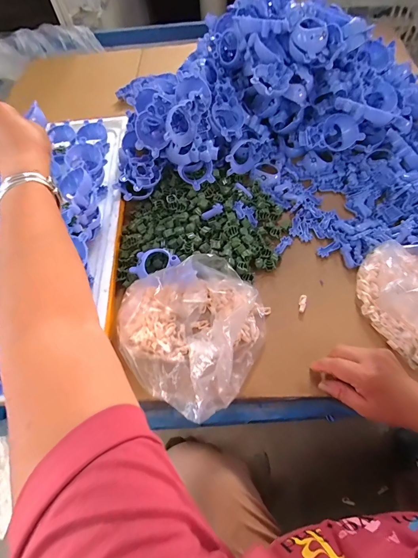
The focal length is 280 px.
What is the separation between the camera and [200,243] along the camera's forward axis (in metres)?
0.46

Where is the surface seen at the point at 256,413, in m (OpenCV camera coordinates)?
(0.064, 0.179, 0.379)

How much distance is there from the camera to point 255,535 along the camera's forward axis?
0.33 m

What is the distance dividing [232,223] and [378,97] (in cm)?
33.4

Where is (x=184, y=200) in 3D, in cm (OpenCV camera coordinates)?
(-4.3, -13.7, 49.7)

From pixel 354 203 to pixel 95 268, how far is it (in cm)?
44.5

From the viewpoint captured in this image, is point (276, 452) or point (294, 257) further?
point (276, 452)

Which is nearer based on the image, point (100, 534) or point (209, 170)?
point (100, 534)

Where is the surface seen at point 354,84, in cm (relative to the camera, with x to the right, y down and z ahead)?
(24.6, -32.9, 47.7)

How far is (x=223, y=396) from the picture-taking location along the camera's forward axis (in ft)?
1.10

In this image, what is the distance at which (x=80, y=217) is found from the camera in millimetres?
436

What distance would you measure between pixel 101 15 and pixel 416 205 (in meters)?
1.21

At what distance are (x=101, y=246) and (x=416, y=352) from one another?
1.566ft

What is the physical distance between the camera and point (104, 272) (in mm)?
430

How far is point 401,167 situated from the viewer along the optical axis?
0.48 meters

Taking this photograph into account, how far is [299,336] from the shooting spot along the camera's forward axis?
40.7cm

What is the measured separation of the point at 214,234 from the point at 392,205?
30.4 cm

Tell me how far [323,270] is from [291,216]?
117 mm

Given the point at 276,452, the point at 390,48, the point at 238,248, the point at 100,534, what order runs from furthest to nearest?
1. the point at 276,452
2. the point at 390,48
3. the point at 238,248
4. the point at 100,534

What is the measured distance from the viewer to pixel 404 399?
306mm

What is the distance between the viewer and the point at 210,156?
49.0 cm

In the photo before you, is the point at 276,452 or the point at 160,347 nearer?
the point at 160,347

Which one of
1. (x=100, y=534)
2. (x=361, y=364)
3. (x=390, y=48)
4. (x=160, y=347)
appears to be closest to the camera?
(x=100, y=534)
